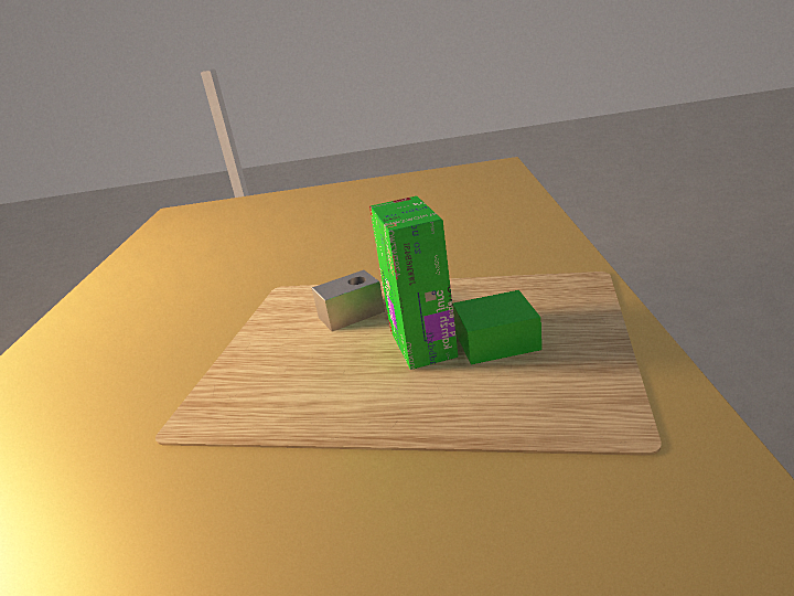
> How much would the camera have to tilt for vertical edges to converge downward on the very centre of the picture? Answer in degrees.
Approximately 63 degrees
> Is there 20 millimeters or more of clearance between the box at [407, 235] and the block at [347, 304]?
Yes
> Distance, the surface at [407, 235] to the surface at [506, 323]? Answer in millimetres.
Approximately 118 millimeters
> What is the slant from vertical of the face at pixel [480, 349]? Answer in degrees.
Approximately 0 degrees
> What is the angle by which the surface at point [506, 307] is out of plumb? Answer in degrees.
Approximately 90 degrees
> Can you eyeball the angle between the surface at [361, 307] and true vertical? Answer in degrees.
Approximately 0 degrees
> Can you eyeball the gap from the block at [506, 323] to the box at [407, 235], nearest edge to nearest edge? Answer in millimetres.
Approximately 8 millimeters
